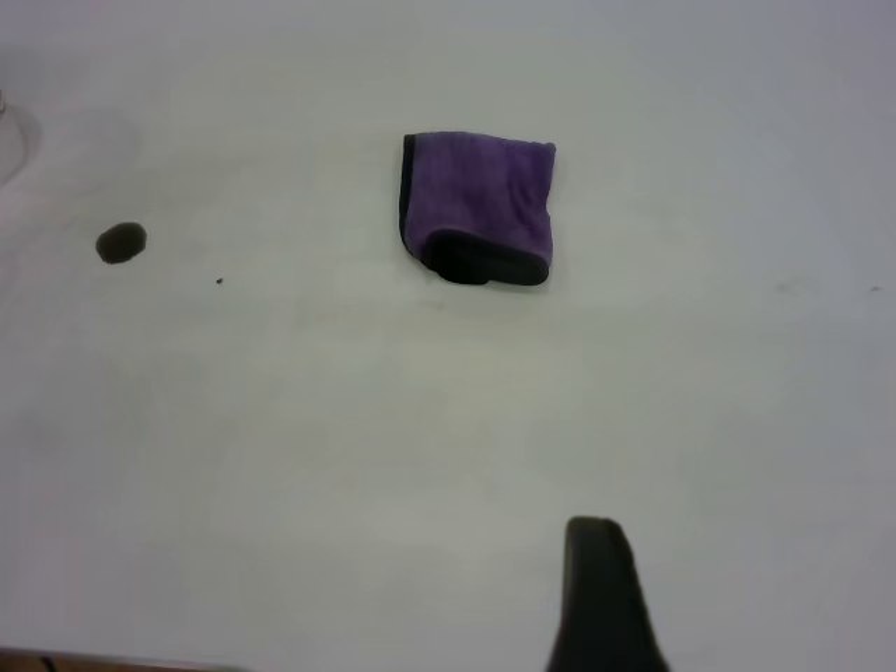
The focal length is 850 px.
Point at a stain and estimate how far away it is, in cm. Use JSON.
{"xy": [119, 244], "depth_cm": 59.7}
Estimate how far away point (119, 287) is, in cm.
57.7
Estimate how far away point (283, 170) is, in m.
0.627
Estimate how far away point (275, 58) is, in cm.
69.0
